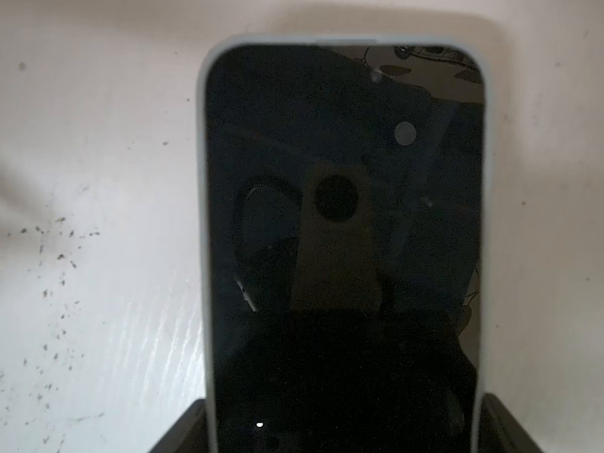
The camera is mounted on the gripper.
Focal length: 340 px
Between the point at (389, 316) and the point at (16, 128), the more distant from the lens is the point at (16, 128).
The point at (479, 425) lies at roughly nine centimetres from the camera.
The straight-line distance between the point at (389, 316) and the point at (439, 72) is six centimetres.
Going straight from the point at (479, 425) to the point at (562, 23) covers eleven centimetres.
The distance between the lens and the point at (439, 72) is nine centimetres.
